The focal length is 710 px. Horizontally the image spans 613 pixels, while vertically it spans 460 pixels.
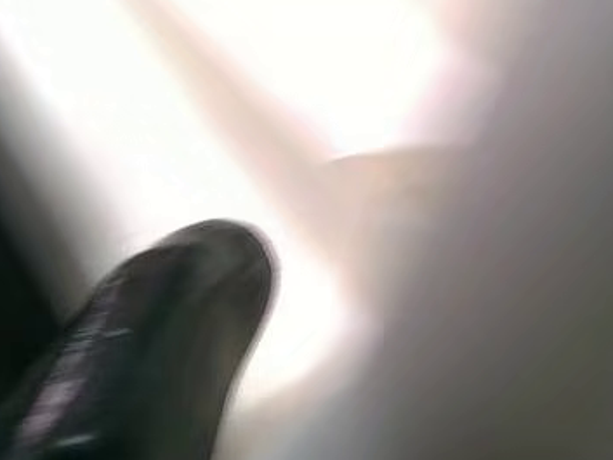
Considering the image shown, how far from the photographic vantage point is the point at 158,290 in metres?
0.08

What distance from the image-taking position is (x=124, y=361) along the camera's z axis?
6.8 centimetres

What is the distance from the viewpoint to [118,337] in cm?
7.0

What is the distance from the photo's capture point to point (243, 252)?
11.0 centimetres
